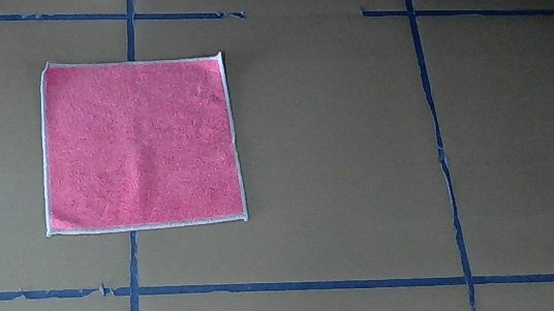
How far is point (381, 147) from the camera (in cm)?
92.7
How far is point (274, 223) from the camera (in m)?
0.879
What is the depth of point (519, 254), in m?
0.875
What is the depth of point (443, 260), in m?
0.870
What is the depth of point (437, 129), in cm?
94.3
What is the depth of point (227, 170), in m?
0.897
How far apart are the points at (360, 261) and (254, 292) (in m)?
0.136
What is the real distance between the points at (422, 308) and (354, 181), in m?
0.178
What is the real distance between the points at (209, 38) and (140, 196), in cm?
26.3
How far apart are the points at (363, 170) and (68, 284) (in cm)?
39.8
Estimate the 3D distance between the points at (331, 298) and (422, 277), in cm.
11.4
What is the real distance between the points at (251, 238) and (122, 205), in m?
0.163
